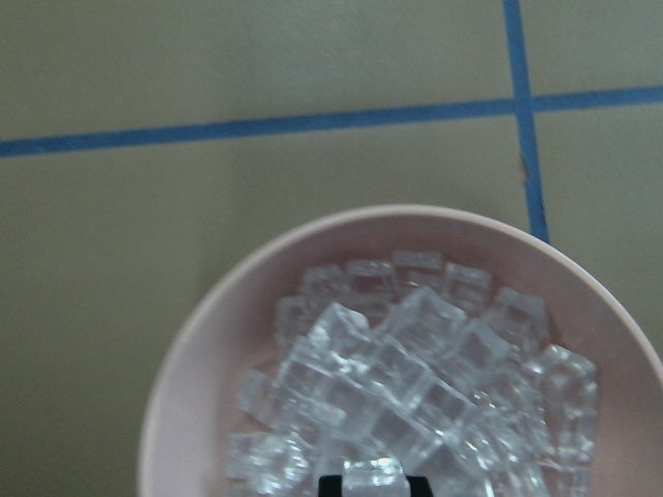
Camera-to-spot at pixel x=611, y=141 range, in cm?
28.1
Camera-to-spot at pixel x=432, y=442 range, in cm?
21.0
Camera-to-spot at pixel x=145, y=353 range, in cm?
27.7
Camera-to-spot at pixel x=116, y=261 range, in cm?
28.2
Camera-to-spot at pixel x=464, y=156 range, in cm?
28.3
